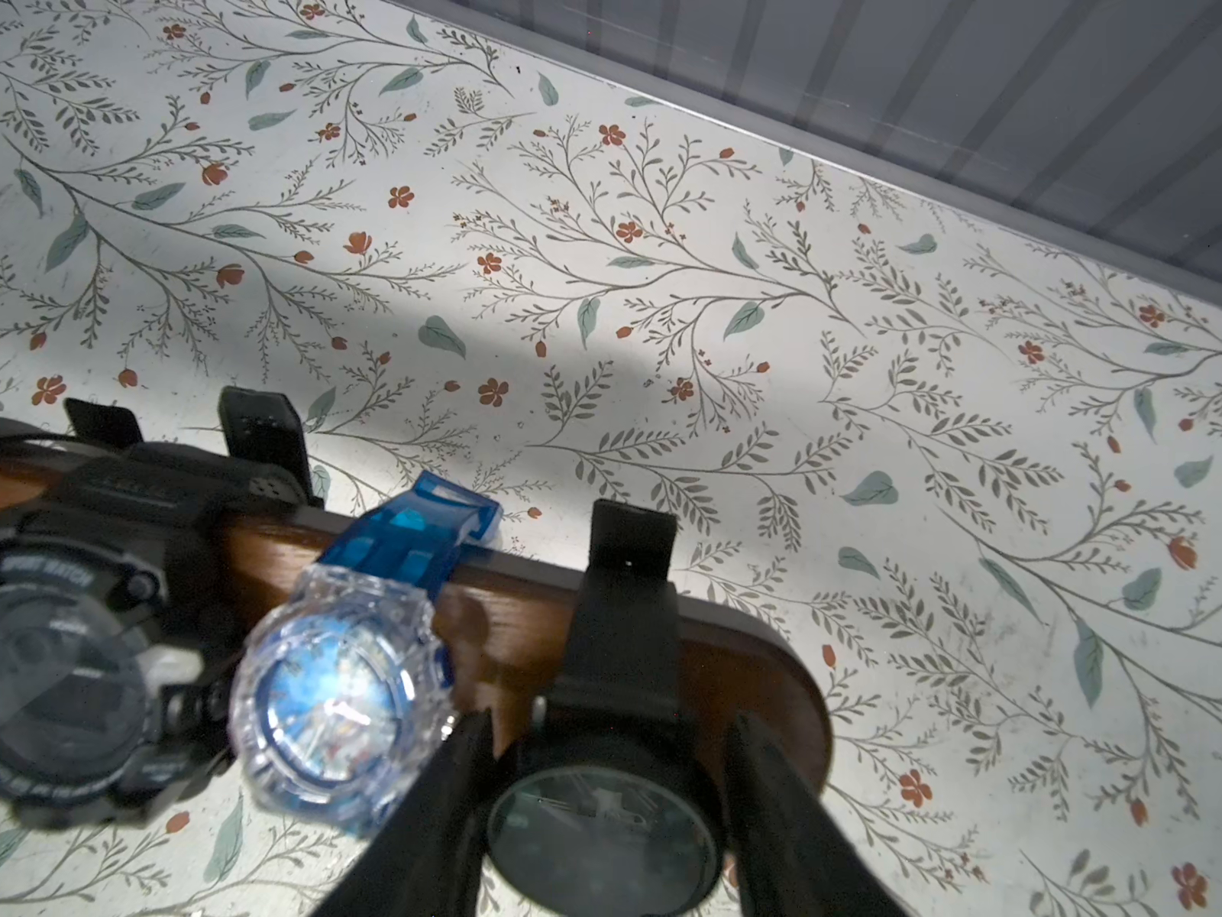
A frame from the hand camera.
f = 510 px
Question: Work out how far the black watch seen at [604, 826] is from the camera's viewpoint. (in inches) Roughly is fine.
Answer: Approx. 3 inches.

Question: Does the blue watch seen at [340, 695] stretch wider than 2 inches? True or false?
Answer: False.

